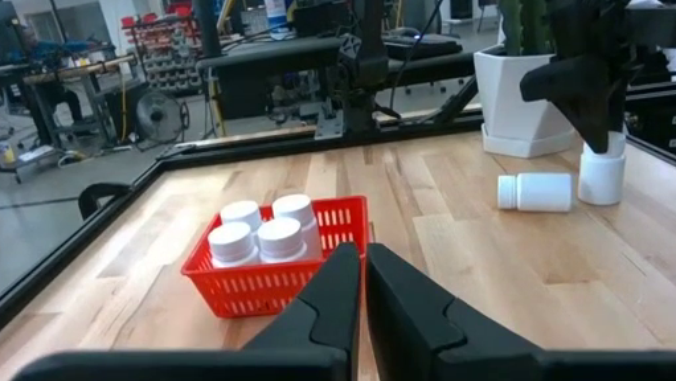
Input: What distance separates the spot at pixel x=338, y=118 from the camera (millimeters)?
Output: 771 millimeters.
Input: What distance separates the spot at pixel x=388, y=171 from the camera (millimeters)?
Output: 584 millimeters.
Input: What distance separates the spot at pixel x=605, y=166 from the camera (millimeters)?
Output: 431 millimeters.
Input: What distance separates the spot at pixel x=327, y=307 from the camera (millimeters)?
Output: 71 millimeters.
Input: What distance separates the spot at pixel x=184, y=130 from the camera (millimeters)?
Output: 3332 millimeters.
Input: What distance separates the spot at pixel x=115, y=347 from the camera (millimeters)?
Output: 340 millimeters.
